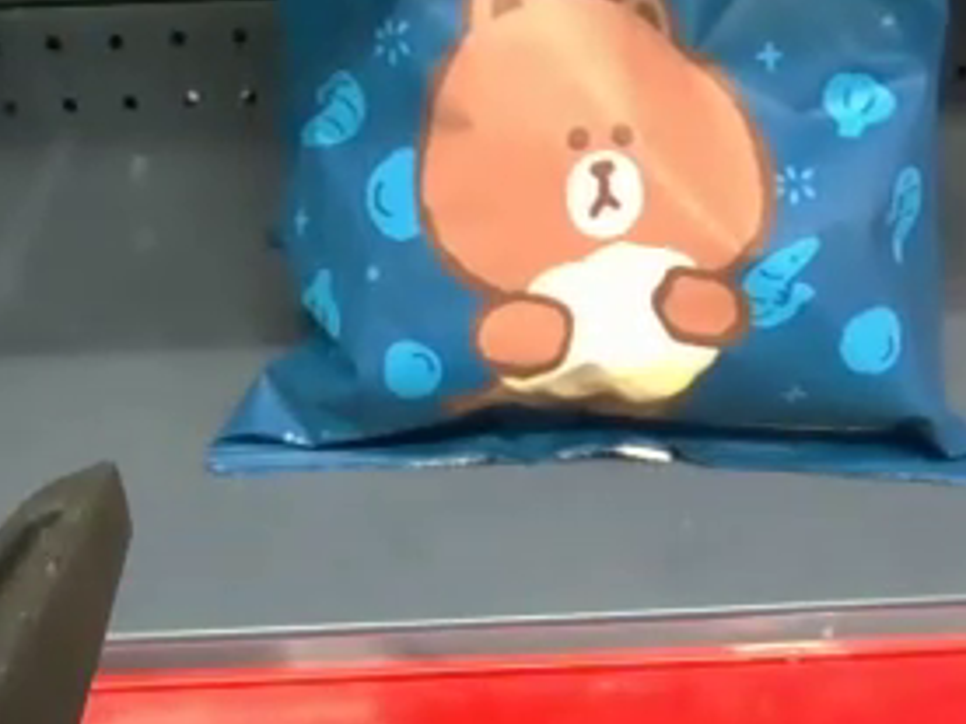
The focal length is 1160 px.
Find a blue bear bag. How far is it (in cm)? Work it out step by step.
Location: (610, 225)
Opposite edges: (288, 195), (936, 195)
Apparent size = 936 − 288 = 648 px
True size ≈ 15.5 cm
Distance = focal length × true size ÷ apparent size = 1160 × 15.5 ÷ 648 = 27.7 cm
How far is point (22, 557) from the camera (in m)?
0.105
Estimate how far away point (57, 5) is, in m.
0.444
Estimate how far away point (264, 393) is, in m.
0.307
